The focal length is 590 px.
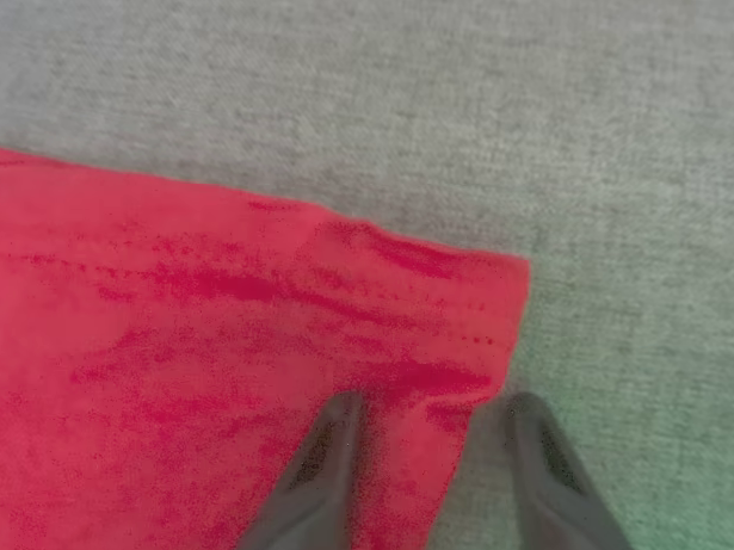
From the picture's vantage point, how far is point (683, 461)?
0.101 m

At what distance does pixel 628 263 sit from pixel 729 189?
2.8 cm

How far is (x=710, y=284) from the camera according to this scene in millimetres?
110

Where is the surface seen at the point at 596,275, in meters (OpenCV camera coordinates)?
(0.045, 0.000, 0.113)

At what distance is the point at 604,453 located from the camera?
0.334 feet

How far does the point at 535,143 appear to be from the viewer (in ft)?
0.401

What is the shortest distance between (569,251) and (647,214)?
1.8cm

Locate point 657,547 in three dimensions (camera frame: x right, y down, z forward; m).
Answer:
(0.050, 0.047, 0.097)

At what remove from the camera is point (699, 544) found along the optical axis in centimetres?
9.6

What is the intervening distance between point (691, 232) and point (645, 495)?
52 millimetres

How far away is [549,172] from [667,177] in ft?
0.081

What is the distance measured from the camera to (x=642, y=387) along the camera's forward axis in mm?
105

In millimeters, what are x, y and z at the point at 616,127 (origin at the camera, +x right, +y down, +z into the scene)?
(53, -31, 123)

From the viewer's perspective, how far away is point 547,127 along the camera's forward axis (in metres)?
0.123

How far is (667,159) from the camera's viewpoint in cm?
12.0

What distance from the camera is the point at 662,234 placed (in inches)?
4.51
